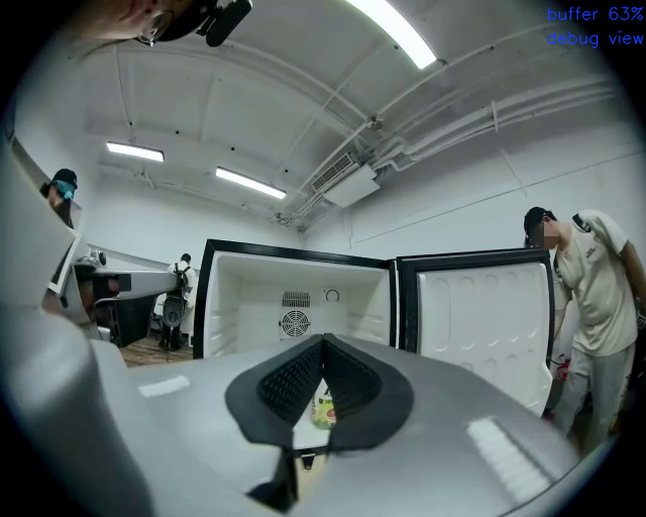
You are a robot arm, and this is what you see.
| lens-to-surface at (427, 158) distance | 1.84 meters |
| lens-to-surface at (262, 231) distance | 3.82 meters |
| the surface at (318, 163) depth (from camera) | 2.60 meters |
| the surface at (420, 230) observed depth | 1.88 meters |
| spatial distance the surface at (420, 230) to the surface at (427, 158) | 1.18 meters |
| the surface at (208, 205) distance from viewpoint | 3.04 meters |
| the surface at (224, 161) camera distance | 2.37 meters |
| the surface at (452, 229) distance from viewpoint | 1.54 meters |
